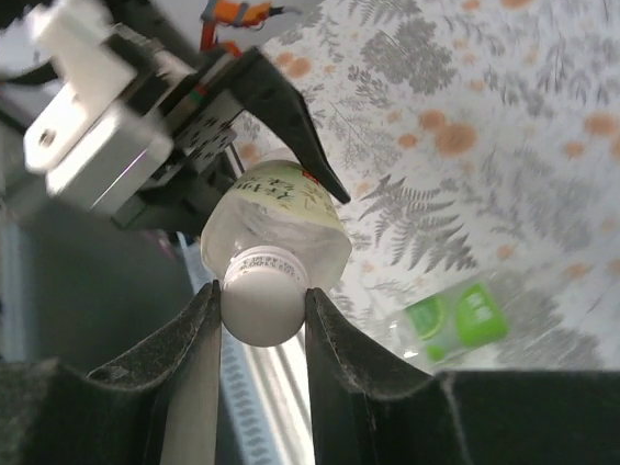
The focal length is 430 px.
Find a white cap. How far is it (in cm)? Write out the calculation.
Location: (265, 284)
Edge pixels: (257, 346), (269, 247)
Span in pixels = √((269 - 257)² + (346 - 247)²) = 100 px
Real span ≈ 3.3 cm
Distance = focal length × real span / span in pixels = 430 × 3.3 / 100 = 14.2 cm
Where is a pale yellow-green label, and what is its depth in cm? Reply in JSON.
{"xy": [277, 184], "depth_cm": 21.4}
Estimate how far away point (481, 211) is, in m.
0.471
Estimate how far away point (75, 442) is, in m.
0.037
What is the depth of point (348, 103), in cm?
61.1
